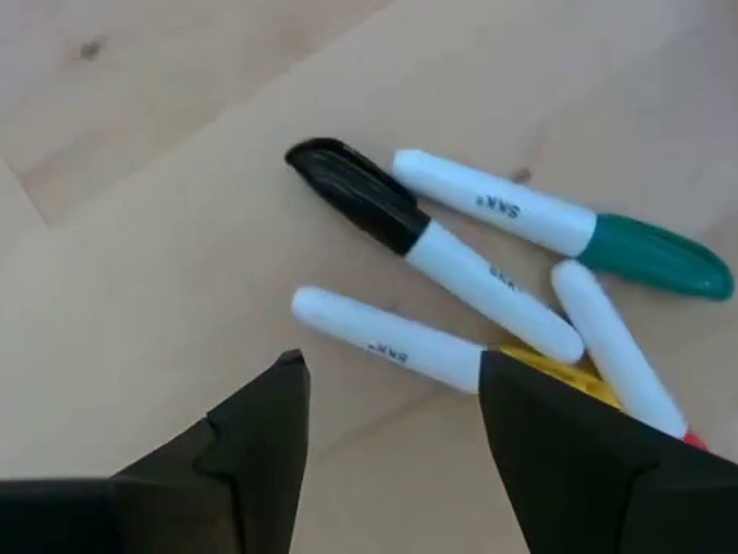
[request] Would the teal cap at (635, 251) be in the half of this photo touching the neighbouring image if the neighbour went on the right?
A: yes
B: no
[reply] A
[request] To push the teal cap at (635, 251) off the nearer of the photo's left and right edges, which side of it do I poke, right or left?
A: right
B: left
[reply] B
